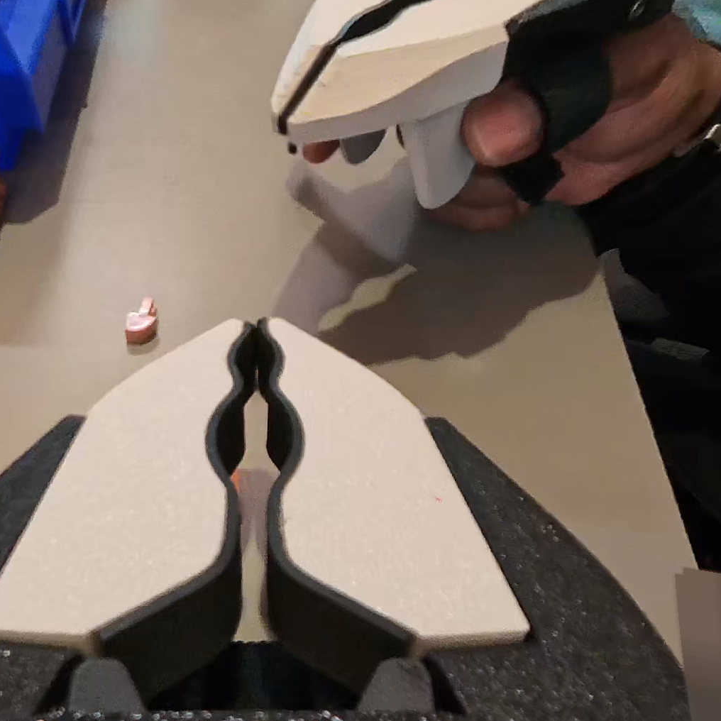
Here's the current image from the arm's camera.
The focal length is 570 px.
> How far is pixel column 545, row 419 from pixel column 263, row 563, in cm? Just the number.
12.2
> Can you measure pixel column 719, row 25 to pixel column 155, row 209, in cm? Just the number.
291.1
> depth of pixel column 384, row 61
Measure in cm. Just the number.
14.4
> Could you check which is nearer to the camera, pixel column 627, row 292 or pixel column 263, row 563?
pixel column 263, row 563
> Pixel column 155, row 209 is how far from the camera, in cm? Just the number.
23.8
